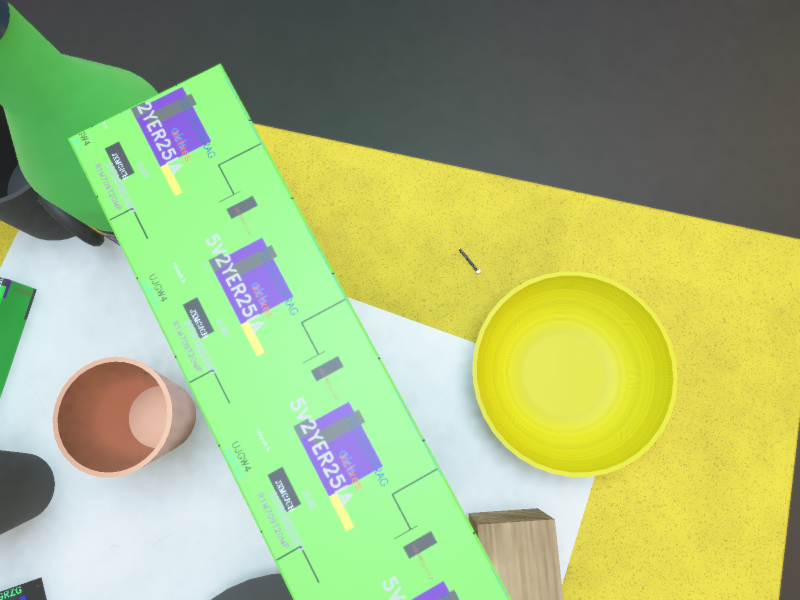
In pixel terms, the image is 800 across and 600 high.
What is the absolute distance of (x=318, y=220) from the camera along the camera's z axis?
0.512 meters

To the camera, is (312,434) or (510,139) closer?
(312,434)

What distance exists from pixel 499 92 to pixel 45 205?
1262 millimetres

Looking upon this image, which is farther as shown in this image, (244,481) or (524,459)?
(524,459)

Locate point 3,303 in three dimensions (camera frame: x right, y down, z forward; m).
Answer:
(-0.277, 0.002, 0.465)

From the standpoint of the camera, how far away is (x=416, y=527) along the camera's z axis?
7.65 inches

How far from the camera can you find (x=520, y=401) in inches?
19.07

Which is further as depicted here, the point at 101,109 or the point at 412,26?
the point at 412,26

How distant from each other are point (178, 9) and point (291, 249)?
62.61 inches

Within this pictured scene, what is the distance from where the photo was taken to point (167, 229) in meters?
0.210

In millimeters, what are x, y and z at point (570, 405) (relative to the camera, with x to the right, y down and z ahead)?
(124, 77, 484)

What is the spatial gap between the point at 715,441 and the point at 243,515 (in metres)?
0.345

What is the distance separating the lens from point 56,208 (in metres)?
0.434

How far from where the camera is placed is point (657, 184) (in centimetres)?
149.5

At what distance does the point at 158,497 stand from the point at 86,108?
0.298 metres

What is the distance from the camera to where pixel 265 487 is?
0.643ft

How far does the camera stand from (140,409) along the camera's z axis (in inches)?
18.99
